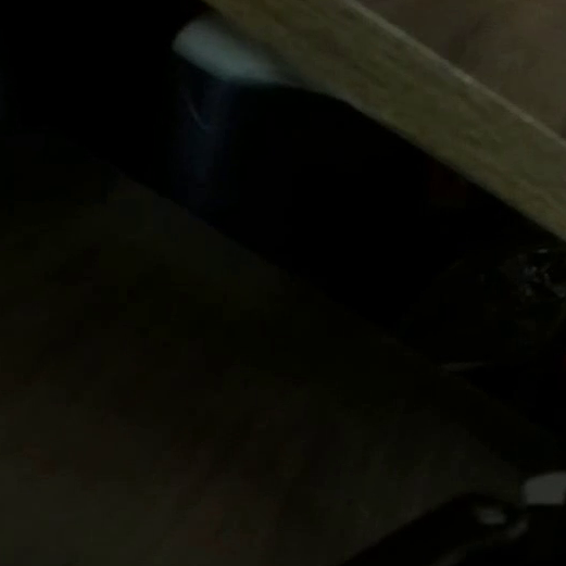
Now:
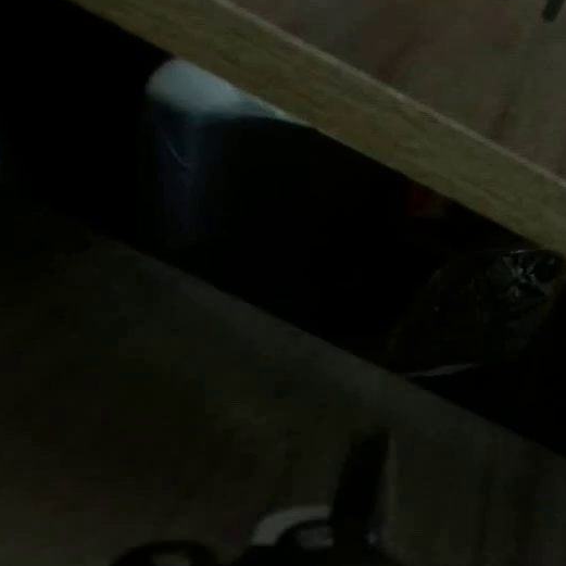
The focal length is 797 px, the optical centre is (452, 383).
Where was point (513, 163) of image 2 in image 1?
out of view
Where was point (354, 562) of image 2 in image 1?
on the gripper
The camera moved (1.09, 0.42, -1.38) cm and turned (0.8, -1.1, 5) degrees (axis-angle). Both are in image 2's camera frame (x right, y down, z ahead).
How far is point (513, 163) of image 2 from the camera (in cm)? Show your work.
Same point in image 1: out of view, so can't triangulate
Depth ≈ 15.6 cm
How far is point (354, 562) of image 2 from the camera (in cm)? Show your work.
Same point in image 1: it moves with the camera, so can't triangulate
Depth ≈ 10.9 cm
